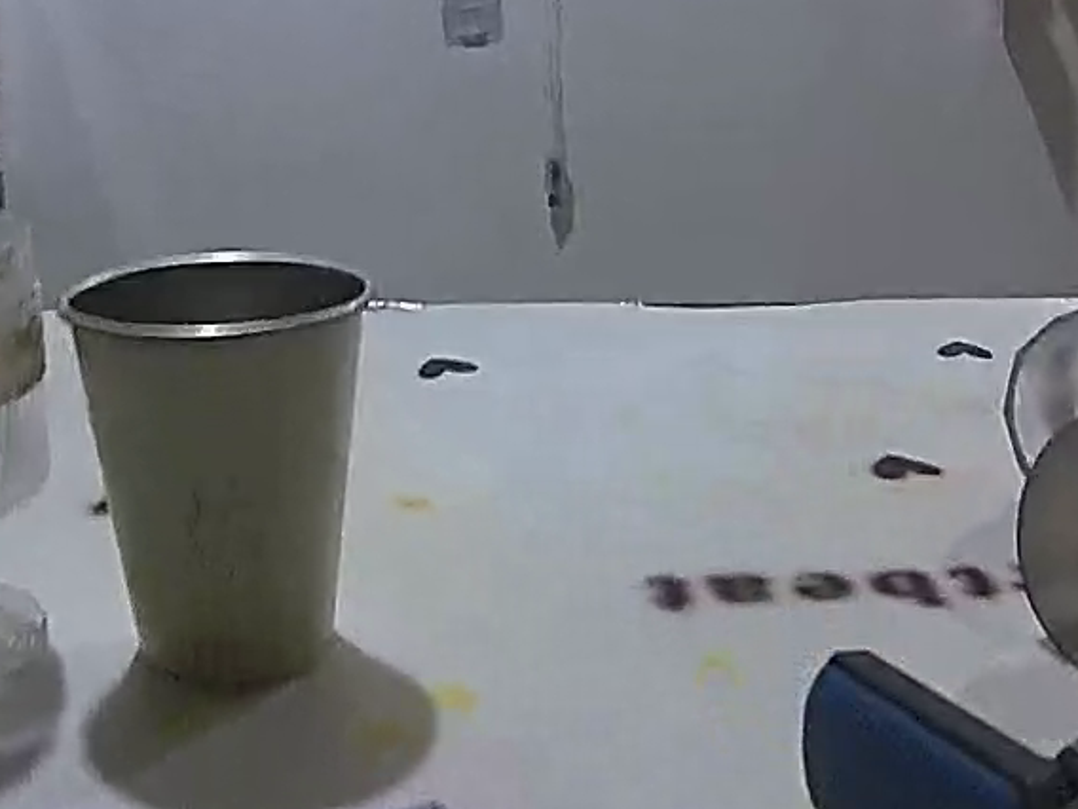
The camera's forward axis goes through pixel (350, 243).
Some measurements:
Camera-frame coordinates of the metal cup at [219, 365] (x forward, y left, z up), in mm?
(343, 28, -8)
